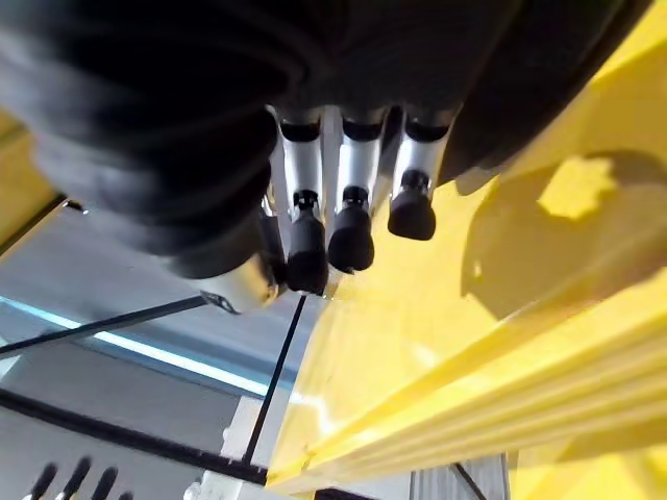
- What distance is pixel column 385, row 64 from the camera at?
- It's roughly 7.4 centimetres from the lens.
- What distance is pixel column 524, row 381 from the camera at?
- It's roughly 7.6 centimetres from the lens.
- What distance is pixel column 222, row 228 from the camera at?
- It's roughly 7.4 centimetres from the lens.
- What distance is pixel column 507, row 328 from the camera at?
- It's roughly 10.3 centimetres from the lens.
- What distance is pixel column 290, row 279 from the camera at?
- It's roughly 11.8 centimetres from the lens.
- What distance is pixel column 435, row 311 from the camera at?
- It's roughly 15.8 centimetres from the lens.
